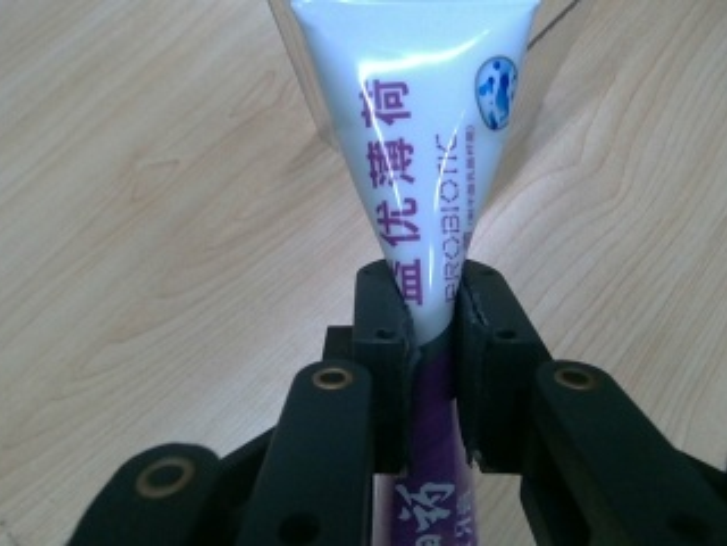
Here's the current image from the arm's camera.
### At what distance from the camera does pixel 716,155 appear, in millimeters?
Somewhere near 245 millimeters.

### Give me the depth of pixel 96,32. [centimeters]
Approximately 29.4 centimeters.

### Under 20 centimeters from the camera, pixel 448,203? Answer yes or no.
Yes.

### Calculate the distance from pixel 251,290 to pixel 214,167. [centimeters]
Best guess: 7.1 centimeters.

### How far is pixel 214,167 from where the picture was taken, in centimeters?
Looks like 26.1 centimeters.

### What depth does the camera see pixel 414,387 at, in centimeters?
Close to 9.2 centimeters.

